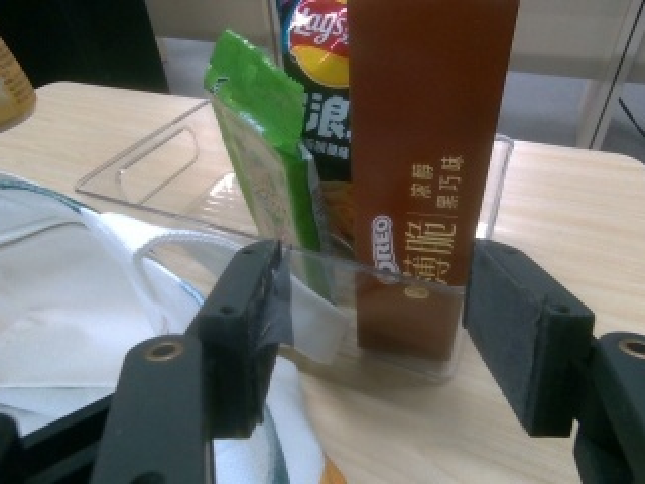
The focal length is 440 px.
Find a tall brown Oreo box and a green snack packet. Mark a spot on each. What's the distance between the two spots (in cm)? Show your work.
Tall brown Oreo box: at (430, 49), depth ≈ 14.2 cm
Green snack packet: at (256, 95), depth ≈ 20.6 cm
Difference across the image ≈ 6.8 cm
Depth difference = 20.6 − 14.2 = 6.4 cm
Total distance = √(difference across the image² + depth difference²) = √(6.8² + 6.4²) = 9.3 cm
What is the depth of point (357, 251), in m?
0.209
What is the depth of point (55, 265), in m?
0.245
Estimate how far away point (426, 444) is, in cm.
22.2
